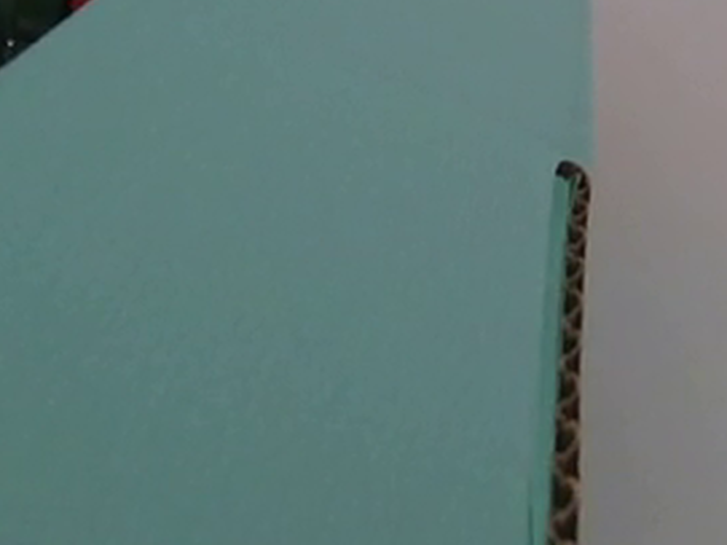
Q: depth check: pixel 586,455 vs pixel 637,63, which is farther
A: Pixel 637,63.
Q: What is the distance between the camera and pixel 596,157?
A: Approximately 26.7 cm.
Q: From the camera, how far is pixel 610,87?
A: Approximately 27.6 cm.
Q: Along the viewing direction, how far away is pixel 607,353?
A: Approximately 24.1 cm.
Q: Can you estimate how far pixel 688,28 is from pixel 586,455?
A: Approximately 12.3 cm.
